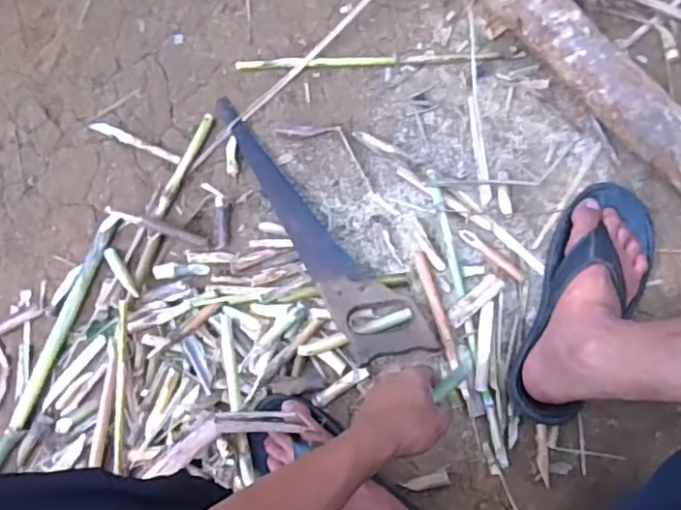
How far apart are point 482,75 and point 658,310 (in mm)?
357

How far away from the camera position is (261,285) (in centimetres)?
75.5

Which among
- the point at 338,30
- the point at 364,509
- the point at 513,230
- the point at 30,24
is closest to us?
the point at 364,509

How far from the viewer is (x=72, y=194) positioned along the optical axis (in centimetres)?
84.4

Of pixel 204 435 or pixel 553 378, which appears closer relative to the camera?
pixel 553 378

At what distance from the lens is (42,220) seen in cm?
84.6

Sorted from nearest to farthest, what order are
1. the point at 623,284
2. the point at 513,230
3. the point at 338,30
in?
the point at 623,284, the point at 513,230, the point at 338,30

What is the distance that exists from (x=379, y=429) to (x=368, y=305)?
0.815 ft

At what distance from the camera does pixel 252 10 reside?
0.837 m

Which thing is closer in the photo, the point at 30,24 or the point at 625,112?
the point at 625,112

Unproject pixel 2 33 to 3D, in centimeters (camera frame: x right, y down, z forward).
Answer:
(-48.7, -31.6, 90.9)

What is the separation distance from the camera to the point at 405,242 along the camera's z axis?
73.7 cm

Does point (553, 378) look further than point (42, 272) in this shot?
No

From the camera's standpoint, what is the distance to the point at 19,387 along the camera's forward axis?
0.815 m

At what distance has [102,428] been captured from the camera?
2.479 ft

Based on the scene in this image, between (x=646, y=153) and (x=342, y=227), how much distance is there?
361 mm

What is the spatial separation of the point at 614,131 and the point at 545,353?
0.903 ft

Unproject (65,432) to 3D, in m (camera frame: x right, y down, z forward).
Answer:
(-0.366, 0.240, 0.791)

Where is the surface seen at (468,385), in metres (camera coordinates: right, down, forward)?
(0.151, 0.155, 0.681)

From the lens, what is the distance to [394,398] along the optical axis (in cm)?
49.2

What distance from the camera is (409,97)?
777mm

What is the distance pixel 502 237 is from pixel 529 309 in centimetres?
9.3

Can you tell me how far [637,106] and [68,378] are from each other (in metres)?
0.778
